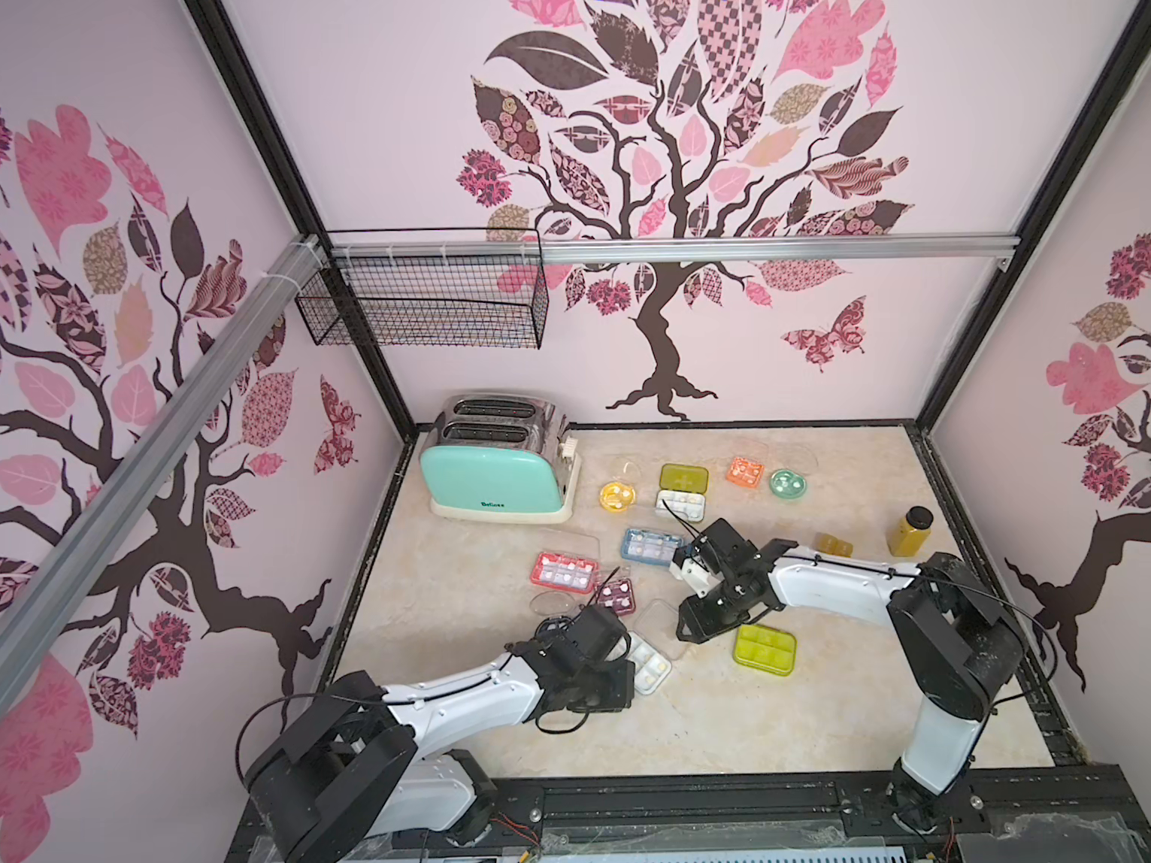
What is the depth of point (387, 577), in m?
0.994
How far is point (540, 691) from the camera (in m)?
0.594
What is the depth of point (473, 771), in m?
0.659
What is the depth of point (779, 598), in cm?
66.7
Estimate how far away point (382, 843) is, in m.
0.726
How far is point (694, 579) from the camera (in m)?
0.862
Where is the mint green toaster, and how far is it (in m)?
(494, 457), 0.979 m
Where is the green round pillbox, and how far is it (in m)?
(786, 483), 1.126 m
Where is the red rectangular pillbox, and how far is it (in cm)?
(553, 570), 98.9 cm
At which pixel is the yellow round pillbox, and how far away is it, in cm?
(617, 498), 109.3 cm
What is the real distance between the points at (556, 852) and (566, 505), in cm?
55.3
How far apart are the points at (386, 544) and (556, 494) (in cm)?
34.4
